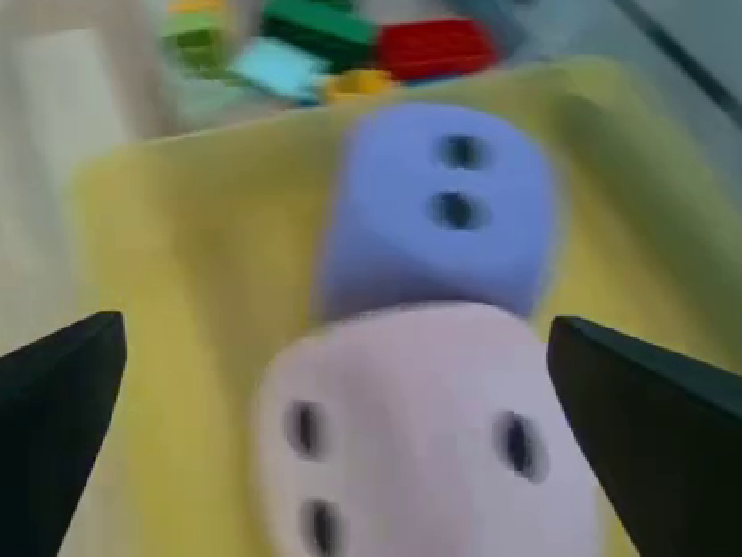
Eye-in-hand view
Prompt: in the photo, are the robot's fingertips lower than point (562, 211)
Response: Yes.

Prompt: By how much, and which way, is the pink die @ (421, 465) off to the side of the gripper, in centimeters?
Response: Right 2.4 centimeters.

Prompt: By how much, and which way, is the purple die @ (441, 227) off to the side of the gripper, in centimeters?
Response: Right 4.2 centimeters.

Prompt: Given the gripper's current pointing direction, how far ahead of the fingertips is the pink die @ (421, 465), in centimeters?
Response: 2.4 centimeters.

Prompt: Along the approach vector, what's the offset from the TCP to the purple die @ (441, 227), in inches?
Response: 3.6 inches.

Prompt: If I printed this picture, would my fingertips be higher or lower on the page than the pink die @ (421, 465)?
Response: Higher.

